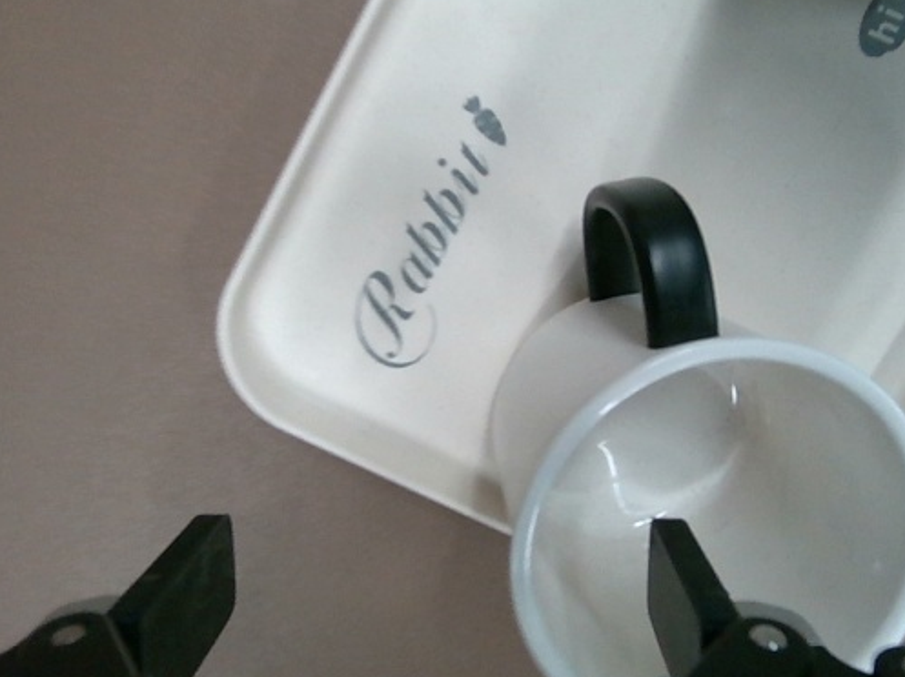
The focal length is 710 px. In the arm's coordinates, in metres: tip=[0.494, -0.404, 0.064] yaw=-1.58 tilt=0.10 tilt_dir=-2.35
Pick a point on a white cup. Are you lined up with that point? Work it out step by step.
White cup: pixel (725, 528)
Spot straight below the gripper: (438, 447)
Offset right in the picture ≈ 0.092 m
Offset up in the picture ≈ -0.027 m
Picture right, in the arm's axes = (cos(yaw), sin(yaw)) = (cos(-1.58), sin(-1.58)) = (-0.009, -1.000)
Picture up, in the arm's axes = (-sin(yaw), cos(yaw)) = (1.000, -0.009)
Move = offset right × picture right + offset up × picture up = 0.092 × (-0.009, -1.000) + (-0.027) × (1.000, -0.009) = (-0.028, -0.092) m
Target = tip + move = (0.494, -0.404) + (-0.028, -0.092) = (0.466, -0.496) m
Length of the move = √((-0.028)² + (-0.092)²) = 0.096 m
Lined up (within 0.02 m)? 0.096 ≥ 0.02, so no
